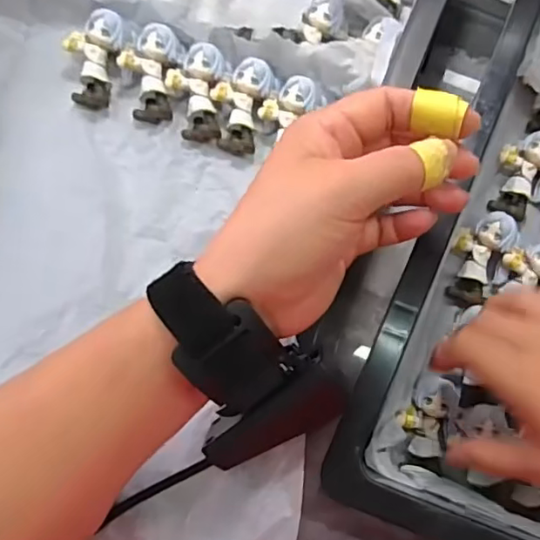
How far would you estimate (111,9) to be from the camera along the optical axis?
0.438 metres

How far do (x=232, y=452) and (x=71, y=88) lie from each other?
303mm

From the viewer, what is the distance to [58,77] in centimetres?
45.2

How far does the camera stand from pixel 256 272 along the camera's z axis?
0.213m

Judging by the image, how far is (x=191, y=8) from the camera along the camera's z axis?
0.428m

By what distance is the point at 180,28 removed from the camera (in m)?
0.428

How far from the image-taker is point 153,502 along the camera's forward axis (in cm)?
27.3

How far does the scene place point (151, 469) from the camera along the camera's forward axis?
0.287m

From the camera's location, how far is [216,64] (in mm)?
414

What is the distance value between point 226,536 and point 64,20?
35.8cm

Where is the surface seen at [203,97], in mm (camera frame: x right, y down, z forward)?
(-36, -107, 411)

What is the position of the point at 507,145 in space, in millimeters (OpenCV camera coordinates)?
(166, -82, 385)

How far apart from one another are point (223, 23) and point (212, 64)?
33mm

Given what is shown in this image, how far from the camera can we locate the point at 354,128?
9.55 inches

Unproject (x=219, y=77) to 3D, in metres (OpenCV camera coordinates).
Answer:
(-0.026, -0.121, 0.417)
